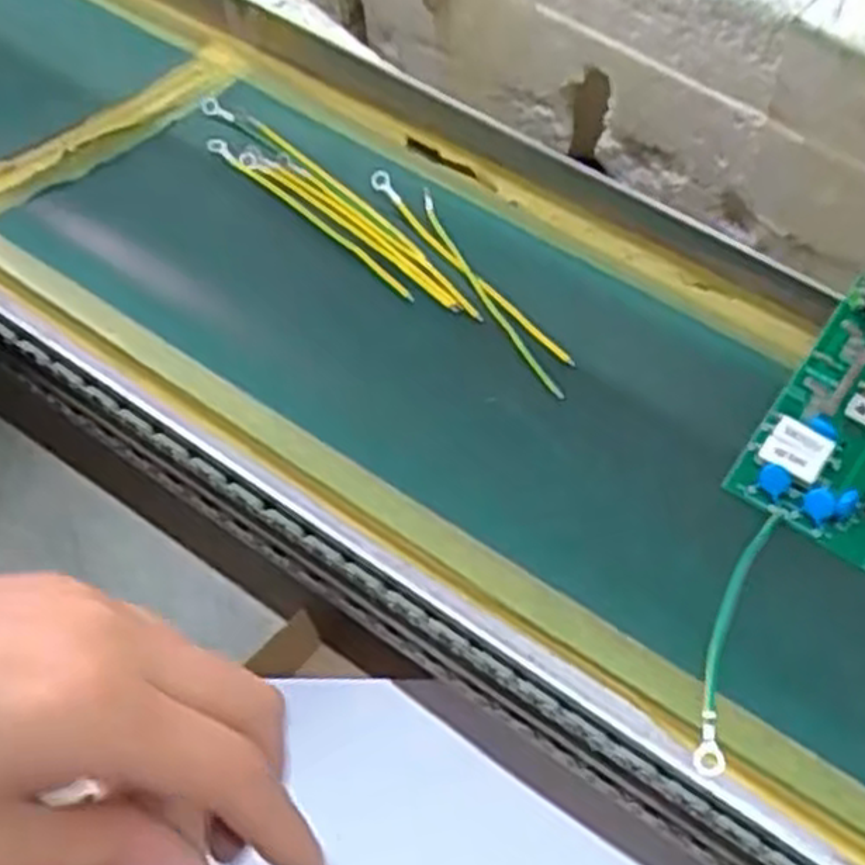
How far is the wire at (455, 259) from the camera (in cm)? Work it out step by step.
Edges: (372, 176), (560, 392)
Actual span: about 12.5 cm
Span in the image = sqrt((560 - 372)^2 + (392 - 176)^2) = 286 px
Focal length: about 990 px
Distance = focal length * actual span / span in the image = 990 * 12.5 / 286 = 43.3 cm
